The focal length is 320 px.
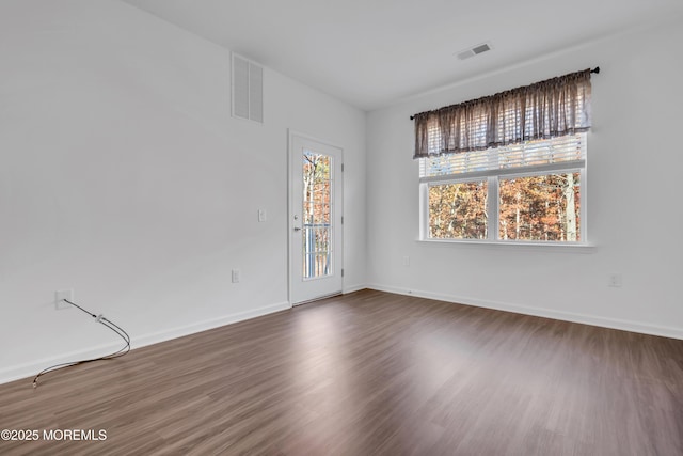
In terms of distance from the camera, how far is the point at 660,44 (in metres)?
3.00

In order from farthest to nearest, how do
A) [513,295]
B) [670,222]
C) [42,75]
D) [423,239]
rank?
[423,239] → [513,295] → [670,222] → [42,75]

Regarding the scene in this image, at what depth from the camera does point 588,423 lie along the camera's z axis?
5.53ft

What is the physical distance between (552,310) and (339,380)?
2.71 m

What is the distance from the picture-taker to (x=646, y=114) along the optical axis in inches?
120

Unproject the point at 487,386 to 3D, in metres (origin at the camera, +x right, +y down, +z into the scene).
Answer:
(0.94, 1.01, 2.08)

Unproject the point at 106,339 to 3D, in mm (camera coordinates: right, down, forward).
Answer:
(-1872, 883, 2576)

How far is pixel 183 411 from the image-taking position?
179 cm

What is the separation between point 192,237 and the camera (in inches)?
123

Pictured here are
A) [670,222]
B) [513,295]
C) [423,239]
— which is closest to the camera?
[670,222]

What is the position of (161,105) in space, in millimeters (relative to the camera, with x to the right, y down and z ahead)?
(-1618, -1105, 2914)

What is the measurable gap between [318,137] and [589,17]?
119 inches

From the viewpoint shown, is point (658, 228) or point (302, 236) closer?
point (658, 228)

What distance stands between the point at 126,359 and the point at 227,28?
3.00 metres

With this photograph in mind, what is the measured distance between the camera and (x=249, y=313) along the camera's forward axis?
11.8 feet

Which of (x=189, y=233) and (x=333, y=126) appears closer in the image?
(x=189, y=233)

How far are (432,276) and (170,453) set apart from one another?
12.1 ft

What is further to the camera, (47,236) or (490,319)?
(490,319)

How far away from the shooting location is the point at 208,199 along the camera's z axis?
3246 millimetres

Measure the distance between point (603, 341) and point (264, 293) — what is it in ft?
11.0

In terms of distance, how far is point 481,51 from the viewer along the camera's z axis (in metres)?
3.45

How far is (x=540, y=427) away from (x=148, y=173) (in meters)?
3.31

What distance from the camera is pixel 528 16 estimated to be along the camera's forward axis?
9.33 ft
